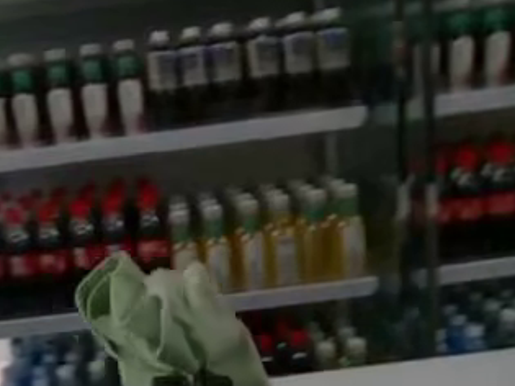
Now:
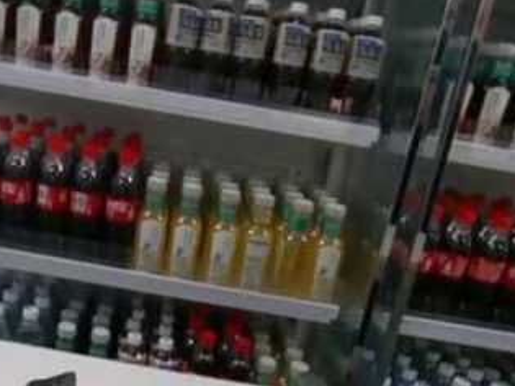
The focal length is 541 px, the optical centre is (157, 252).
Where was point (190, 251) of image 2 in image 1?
[226, 267]
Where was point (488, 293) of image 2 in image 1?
[508, 224]
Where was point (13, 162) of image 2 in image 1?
[44, 235]
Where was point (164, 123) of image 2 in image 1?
[164, 158]
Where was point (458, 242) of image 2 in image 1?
[467, 186]
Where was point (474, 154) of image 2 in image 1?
[458, 103]
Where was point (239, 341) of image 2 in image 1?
[293, 335]
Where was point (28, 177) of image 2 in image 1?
[62, 244]
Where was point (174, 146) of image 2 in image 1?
[184, 178]
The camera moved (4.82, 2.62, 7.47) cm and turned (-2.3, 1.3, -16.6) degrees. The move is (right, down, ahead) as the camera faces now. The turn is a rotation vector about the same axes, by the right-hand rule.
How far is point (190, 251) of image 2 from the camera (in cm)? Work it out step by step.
Same point in image 1: (226, 267)
Lens distortion: small
With the camera's turn undone = (226, 267) rotated by (2.3, -1.3, 16.6) degrees = (210, 263)
Shift in x = 210 − 190 = 20 px
Pixels from centre = 210 − 157 = 53 px
Depth = (focal length × move right − pixels from centre × move ahead) ÷ shift = (541 × 4.82 − 53 × 7.47) ÷ 20 = (2607.62 − 395.91) ÷ 20 = 2211.71 ÷ 20 = 110.6 cm
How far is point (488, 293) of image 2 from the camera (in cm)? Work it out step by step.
Same point in image 1: (508, 224)
Lens distortion: small
With the camera's turn undone = (508, 224) rotated by (2.3, -1.3, 16.6) degrees = (487, 301)
Shift in y = 301 − 293 = 8 px, too small to triangulate
Estimated depth ≈ 109.8 cm
